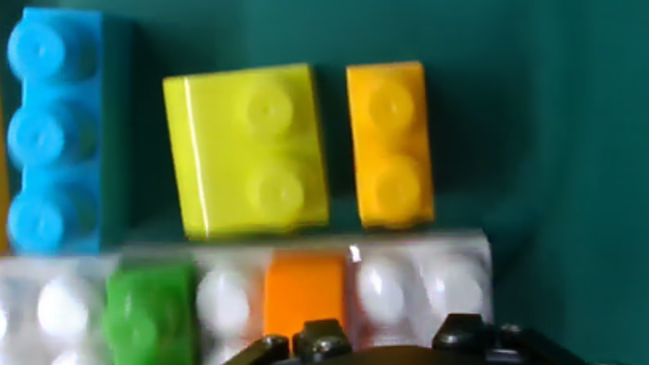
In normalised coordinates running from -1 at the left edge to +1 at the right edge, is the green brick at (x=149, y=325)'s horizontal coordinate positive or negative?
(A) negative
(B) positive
(A) negative
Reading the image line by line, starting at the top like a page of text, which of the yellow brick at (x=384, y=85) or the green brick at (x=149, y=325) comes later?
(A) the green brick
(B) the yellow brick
(A) the green brick
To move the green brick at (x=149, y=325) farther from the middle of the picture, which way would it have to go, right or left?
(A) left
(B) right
(A) left
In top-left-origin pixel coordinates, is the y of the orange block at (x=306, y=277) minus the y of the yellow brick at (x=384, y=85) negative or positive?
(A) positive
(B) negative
(A) positive
